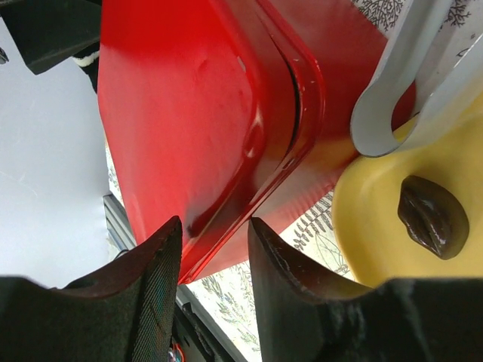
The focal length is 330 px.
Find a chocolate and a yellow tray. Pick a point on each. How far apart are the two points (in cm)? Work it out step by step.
Chocolate: pixel (433, 216), depth ≈ 11.7 cm
Yellow tray: pixel (477, 162), depth ≈ 11.0 cm
Offset across the image ≈ 2.2 cm
Depth offset = 11.7 - 11.0 = 0.7 cm
Total distance = √(offset across the image² + depth offset²) = √(2.2² + 0.7²) = 2.3 cm
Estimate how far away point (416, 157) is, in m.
0.13
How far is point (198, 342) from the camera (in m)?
0.35
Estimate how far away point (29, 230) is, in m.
0.59
